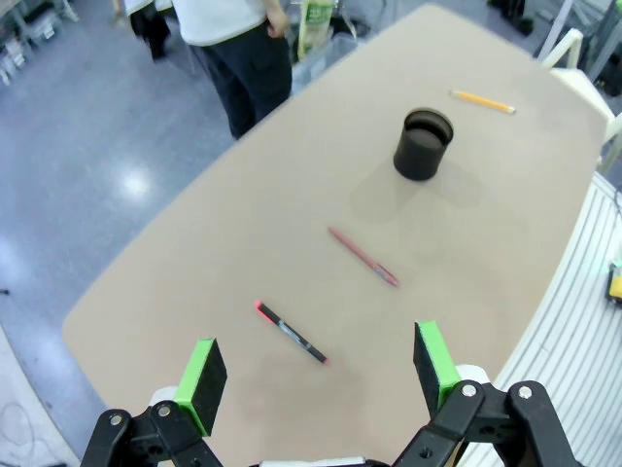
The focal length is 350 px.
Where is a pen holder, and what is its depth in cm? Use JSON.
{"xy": [426, 138], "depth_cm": 51.1}
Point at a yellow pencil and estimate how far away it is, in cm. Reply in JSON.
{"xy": [461, 94], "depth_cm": 65.7}
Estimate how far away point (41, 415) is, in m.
1.255
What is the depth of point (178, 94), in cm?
193.5
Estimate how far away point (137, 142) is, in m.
1.816
